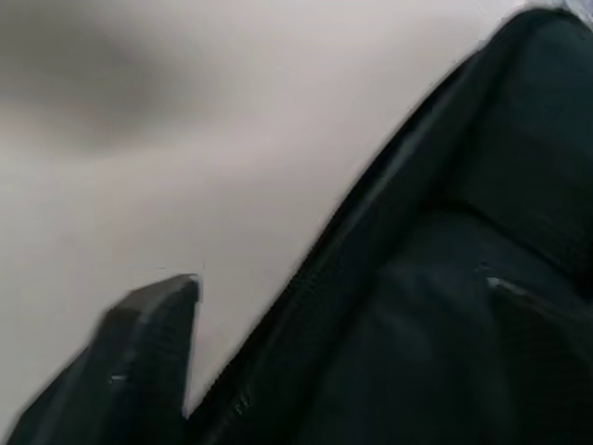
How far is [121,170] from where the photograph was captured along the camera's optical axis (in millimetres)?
141

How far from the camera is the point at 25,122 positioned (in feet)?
0.444

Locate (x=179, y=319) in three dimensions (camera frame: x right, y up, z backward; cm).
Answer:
(-1.9, -1.6, -9.0)

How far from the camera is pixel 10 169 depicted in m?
0.127

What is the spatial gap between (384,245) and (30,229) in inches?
3.01

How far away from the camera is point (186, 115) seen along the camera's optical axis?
16.1 cm

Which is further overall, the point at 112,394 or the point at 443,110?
the point at 443,110

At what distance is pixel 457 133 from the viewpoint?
13.6cm

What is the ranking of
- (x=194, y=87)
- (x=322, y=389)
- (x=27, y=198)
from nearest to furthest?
(x=322, y=389) < (x=27, y=198) < (x=194, y=87)

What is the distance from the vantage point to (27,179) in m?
0.128

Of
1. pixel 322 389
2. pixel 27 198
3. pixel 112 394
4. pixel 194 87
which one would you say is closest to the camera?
pixel 112 394

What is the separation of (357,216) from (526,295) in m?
0.043

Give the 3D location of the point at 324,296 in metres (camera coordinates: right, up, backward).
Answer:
(0.005, -0.014, -0.108)

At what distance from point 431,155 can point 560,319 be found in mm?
62

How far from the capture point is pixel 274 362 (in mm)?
97

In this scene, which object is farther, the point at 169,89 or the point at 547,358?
the point at 169,89

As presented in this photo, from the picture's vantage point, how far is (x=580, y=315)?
0.075 metres

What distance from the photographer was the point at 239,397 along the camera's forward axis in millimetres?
93

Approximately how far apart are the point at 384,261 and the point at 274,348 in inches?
1.20

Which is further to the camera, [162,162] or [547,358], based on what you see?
[162,162]

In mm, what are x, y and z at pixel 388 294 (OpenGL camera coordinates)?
(18, -14, -108)

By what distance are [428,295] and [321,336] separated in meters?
0.023
